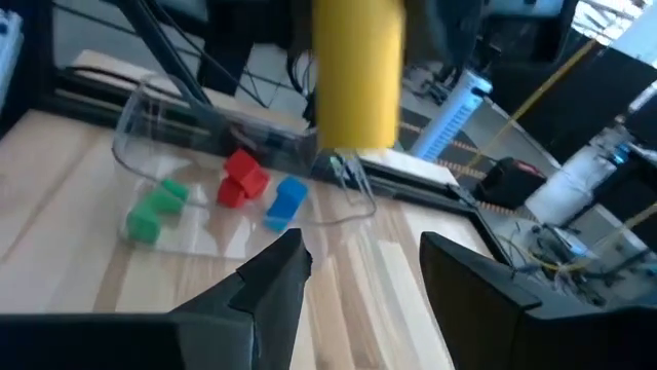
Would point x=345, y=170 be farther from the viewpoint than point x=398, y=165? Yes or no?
no
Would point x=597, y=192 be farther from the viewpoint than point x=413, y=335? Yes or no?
yes
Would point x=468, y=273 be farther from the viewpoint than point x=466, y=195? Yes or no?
no
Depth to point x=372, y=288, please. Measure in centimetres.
42.4 centimeters
